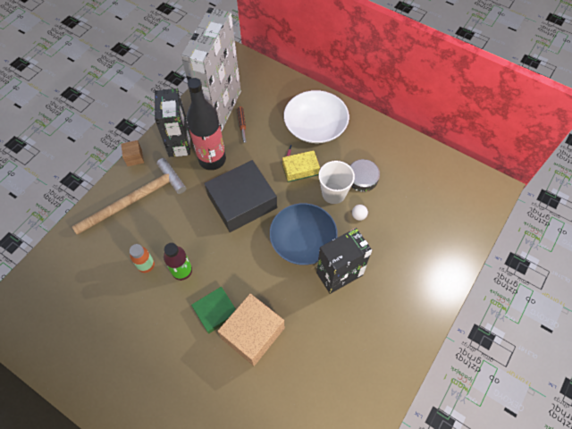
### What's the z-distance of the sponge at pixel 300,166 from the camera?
Roughly 1.34m

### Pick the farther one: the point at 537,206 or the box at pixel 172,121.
The point at 537,206

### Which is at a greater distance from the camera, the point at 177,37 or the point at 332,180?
The point at 177,37

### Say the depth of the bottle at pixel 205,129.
Roughly 1.22m

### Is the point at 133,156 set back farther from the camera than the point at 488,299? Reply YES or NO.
NO

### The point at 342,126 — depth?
Roughly 1.41m

